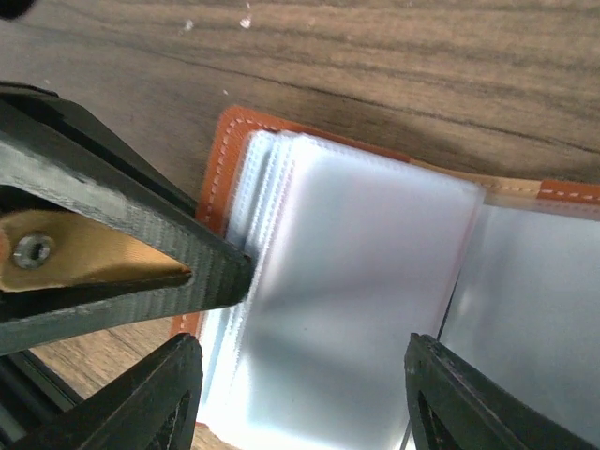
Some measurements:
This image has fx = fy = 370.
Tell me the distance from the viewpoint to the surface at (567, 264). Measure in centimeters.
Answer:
Maybe 9.9 centimeters.
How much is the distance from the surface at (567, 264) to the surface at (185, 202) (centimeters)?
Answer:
I get 10.9 centimeters.
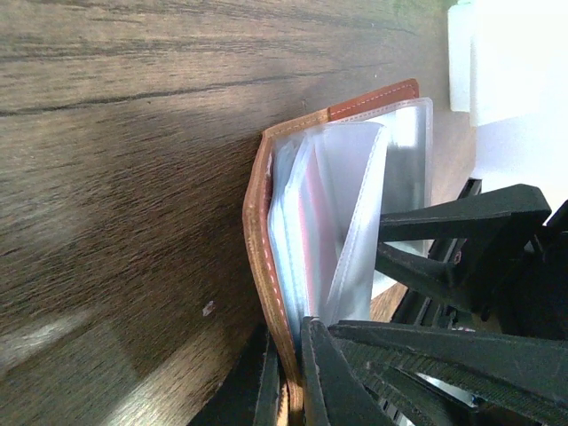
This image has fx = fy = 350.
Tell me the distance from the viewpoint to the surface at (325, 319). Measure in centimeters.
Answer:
Maybe 10.8 centimeters.
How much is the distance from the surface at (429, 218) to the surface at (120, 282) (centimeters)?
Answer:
I get 11.5 centimeters.
